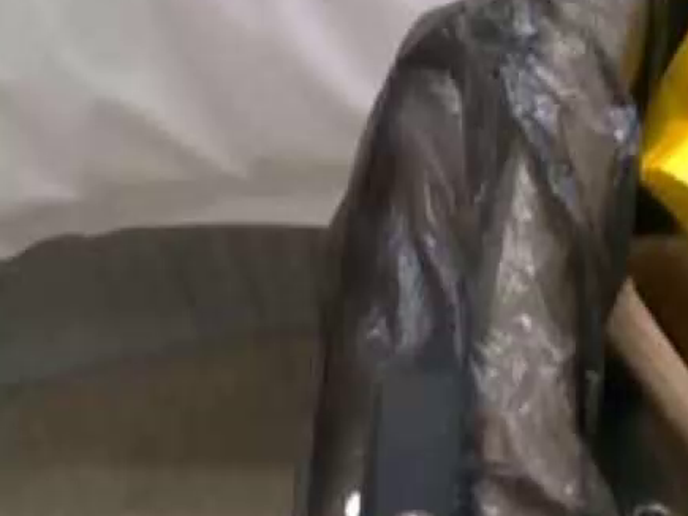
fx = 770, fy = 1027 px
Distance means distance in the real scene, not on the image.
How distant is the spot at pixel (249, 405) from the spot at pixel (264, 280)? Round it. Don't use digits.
four inches

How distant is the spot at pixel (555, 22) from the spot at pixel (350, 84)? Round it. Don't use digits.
nine inches

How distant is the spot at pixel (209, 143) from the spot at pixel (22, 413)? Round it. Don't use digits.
eighteen inches

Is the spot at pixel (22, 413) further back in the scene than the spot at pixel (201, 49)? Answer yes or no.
yes

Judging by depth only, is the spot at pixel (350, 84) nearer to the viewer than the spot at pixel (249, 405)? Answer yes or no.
yes

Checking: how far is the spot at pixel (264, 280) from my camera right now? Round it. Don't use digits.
thirty inches

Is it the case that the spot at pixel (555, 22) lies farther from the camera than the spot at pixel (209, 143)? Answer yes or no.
no

